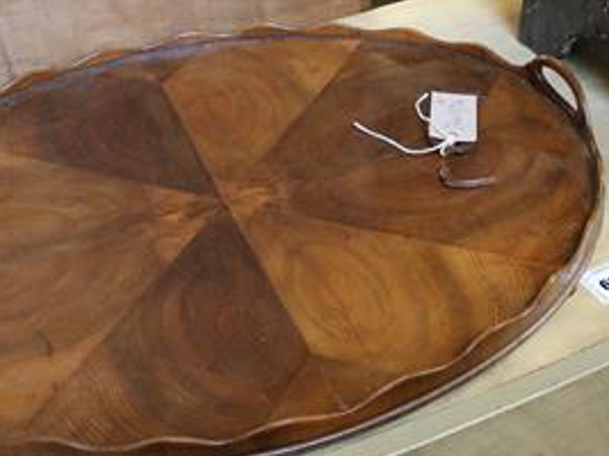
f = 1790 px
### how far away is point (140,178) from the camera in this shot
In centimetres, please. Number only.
137

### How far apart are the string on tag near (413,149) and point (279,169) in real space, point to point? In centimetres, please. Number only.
11

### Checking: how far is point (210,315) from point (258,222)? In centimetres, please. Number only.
10

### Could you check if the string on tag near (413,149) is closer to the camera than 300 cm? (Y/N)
Y

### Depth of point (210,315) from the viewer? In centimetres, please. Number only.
125

